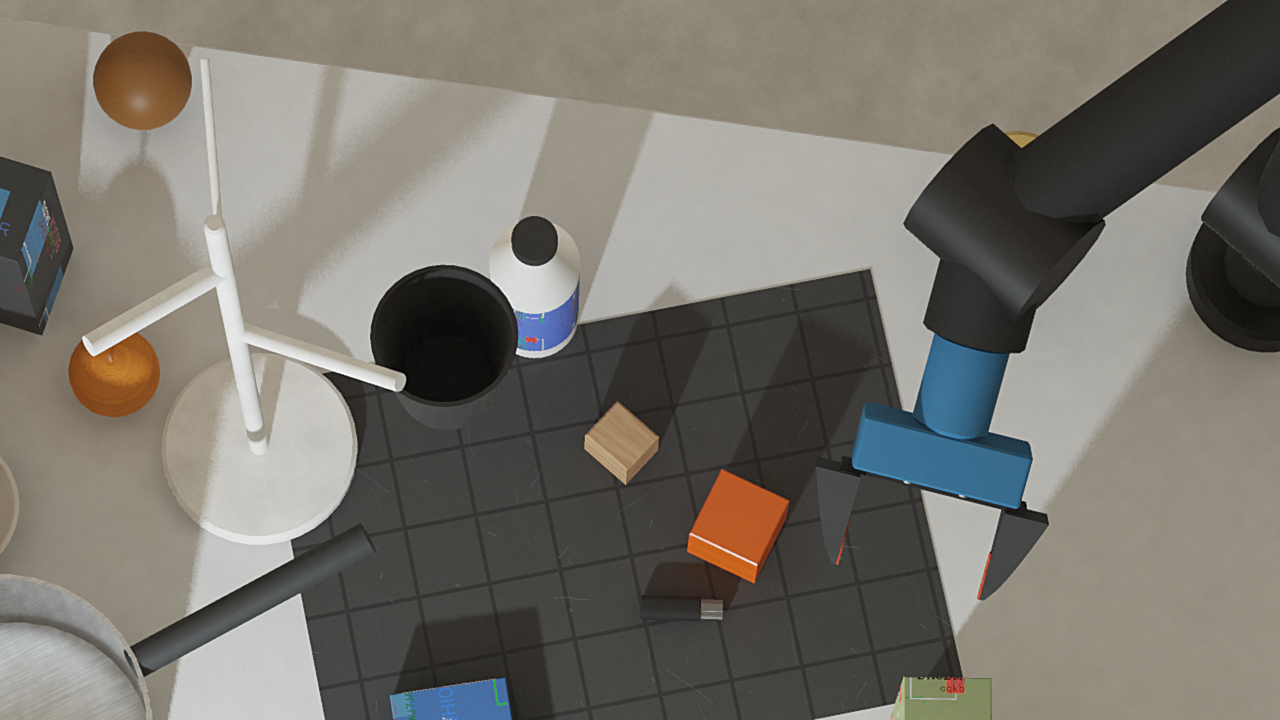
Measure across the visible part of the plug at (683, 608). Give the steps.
Actual span ~ 5.4 cm
Edges: (641, 607), (722, 609)
Span in the image = sqrt((722 - 641)**2 + (609 - 607)**2) = 81 px
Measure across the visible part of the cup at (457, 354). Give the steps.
Actual span ~ 9.4 cm
Edges: (404, 276), (490, 404)
Span in the image = sqrt((490 - 404)**2 + (404 - 276)**2) = 154 px
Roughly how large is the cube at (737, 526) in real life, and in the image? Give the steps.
Actual span ~ 5.9 cm
Edges: (718, 565), (757, 486)
Span in the image = sqrt((757 - 718)**2 + (565 - 486)**2) = 88 px
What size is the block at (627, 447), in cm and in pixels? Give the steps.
Actual span ~ 4.2 cm
Edges: (598, 422), (645, 463)
Span in the image = sqrt((645 - 598)**2 + (463 - 422)**2) = 62 px
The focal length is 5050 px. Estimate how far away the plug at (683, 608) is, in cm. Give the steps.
Distance from the camera = focal length * actual span / span in the image = 5050 * 5.4 / 81 = 336.7 cm
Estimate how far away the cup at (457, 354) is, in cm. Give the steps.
Distance from the camera = focal length * actual span / span in the image = 5050 * 9.4 / 154 = 308.2 cm
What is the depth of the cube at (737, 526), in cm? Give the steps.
Distance from the camera = focal length * actual span / span in the image = 5050 * 5.9 / 88 = 338.6 cm
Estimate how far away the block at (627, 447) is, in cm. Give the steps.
Distance from the camera = focal length * actual span / span in the image = 5050 * 4.2 / 62 = 342.1 cm
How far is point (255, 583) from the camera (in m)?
3.216
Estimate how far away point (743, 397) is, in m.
3.390
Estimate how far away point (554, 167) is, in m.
3.434
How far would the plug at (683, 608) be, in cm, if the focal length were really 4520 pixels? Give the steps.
Distance from the camera = focal length * actual span / span in the image = 4520 * 5.4 / 81 = 301.3 cm
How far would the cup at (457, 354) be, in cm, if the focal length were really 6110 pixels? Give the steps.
Distance from the camera = focal length * actual span / span in the image = 6110 * 9.4 / 154 = 372.9 cm
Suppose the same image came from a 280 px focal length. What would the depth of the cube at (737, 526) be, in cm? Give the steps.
Distance from the camera = focal length * actual span / span in the image = 280 * 5.9 / 88 = 18.8 cm
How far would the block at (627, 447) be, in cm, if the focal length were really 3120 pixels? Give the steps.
Distance from the camera = focal length * actual span / span in the image = 3120 * 4.2 / 62 = 211.4 cm
